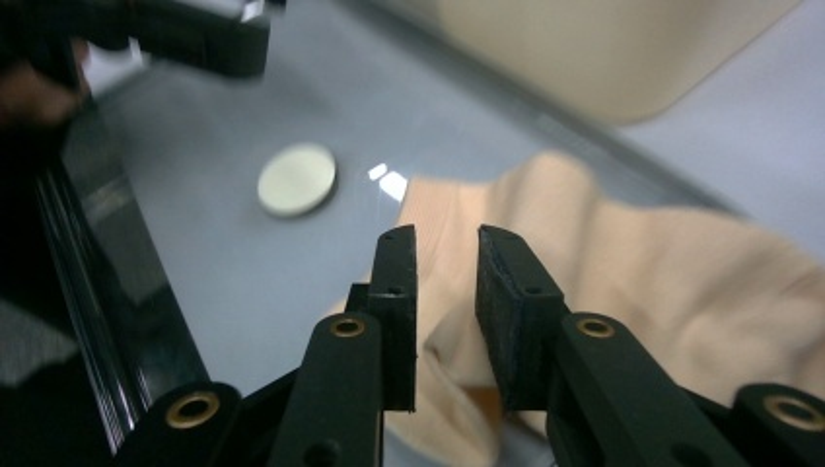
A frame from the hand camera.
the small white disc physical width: 0.036 metres
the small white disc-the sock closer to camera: the sock
